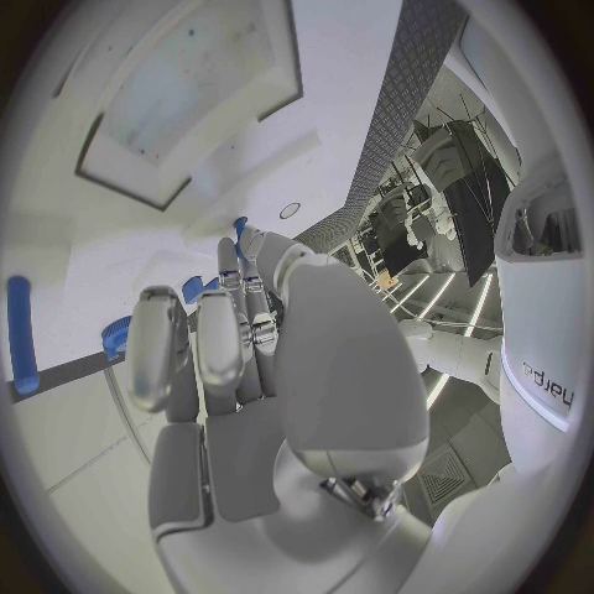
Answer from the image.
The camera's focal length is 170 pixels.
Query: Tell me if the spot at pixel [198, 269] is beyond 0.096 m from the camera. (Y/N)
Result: Y.
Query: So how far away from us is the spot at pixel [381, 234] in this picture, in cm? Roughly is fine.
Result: Around 238 cm.
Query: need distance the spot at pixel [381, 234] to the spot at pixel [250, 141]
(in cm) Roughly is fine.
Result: Around 284 cm.
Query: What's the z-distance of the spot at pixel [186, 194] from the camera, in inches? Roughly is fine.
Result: Around 3 in.
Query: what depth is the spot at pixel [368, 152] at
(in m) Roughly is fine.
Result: Around 0.14 m.
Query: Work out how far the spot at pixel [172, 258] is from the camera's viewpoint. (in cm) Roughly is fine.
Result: Around 11 cm.
